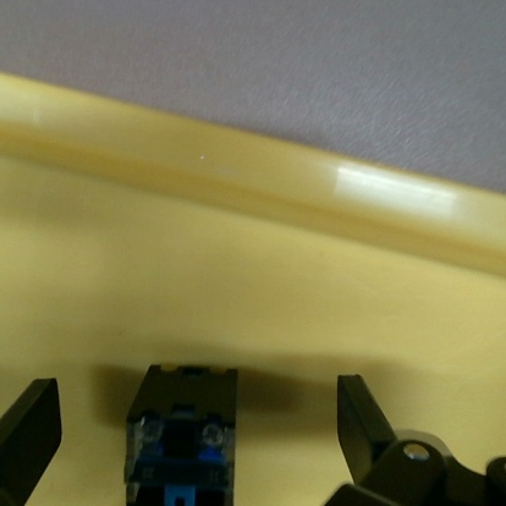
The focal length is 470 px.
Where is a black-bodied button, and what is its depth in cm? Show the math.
Location: (181, 430)
Edge pixels: (126, 434), (235, 437)
Apparent size = √((235 - 126)² + (437 - 434)²) = 109 px
Real size ≈ 2.9 cm
Depth = focal length · real size / apparent size = 470 · 2.9 / 109 = 12.5 cm
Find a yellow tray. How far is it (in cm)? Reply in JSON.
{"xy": [203, 171], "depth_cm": 12.4}
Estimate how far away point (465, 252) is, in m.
0.141
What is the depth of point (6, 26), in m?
0.145
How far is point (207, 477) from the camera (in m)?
0.123
